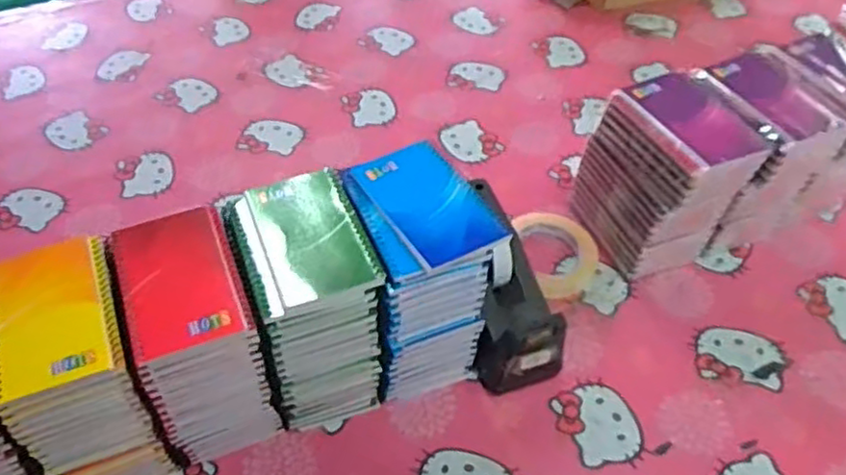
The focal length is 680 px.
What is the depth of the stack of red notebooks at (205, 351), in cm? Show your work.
Endpoints: (151, 220), (228, 454)
Real span: about 21.8 cm
Span in pixels = sqrt((228 - 151)^2 + (454 - 220)^2) = 246 px
Depth = focal length * real span / span in pixels = 680 * 21.8 / 246 = 60.3 cm
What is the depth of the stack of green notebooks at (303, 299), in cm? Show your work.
Endpoints: (284, 180), (352, 415)
Real span: about 22.7 cm
Span in pixels = sqrt((352 - 284)^2 + (415 - 180)^2) = 245 px
Depth = focal length * real span / span in pixels = 680 * 22.7 / 245 = 63.0 cm
